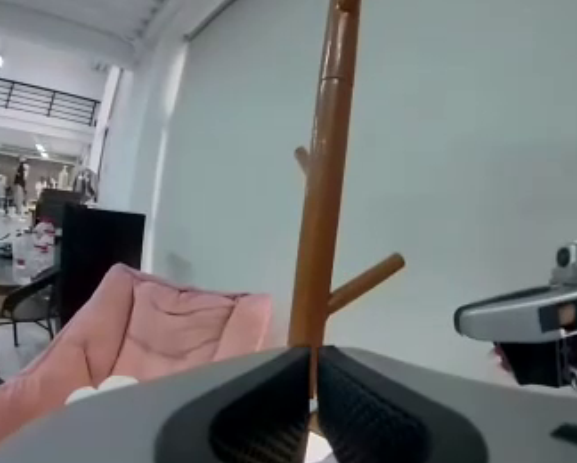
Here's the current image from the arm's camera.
Which of the spot at pixel (x=276, y=54) and the rack @ (x=330, y=120) is at the front, depth-wise? The rack @ (x=330, y=120).
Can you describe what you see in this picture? A brown wooden pole with short peg-like branches stands in front of a pale wall, with a pink cushioned chair to its left, a grey and black device at the right, and a large indoor space in the background.
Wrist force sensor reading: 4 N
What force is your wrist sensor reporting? 4 N
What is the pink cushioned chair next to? It is next to the brown wooden pole, on the pole's left side.
please estimate depth for the spot at pixel (x=193, y=230)
Answer in mm. Approximately 1468 mm.
Tell me if the spot at pixel (x=171, y=209) is beyond 3000 mm from the camera. No.
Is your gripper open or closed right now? Your gripper looks closed, with its two dark fingers nearly touching.
